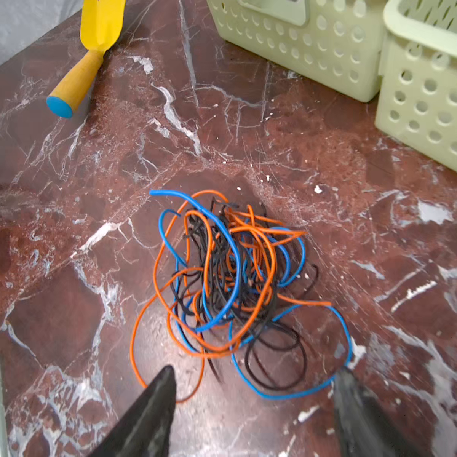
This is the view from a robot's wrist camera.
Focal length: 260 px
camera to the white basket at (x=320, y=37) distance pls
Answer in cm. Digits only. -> 19
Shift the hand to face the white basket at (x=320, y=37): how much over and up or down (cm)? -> right 5 and up 12
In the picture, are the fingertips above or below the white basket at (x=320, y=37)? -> below
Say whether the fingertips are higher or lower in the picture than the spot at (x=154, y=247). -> lower
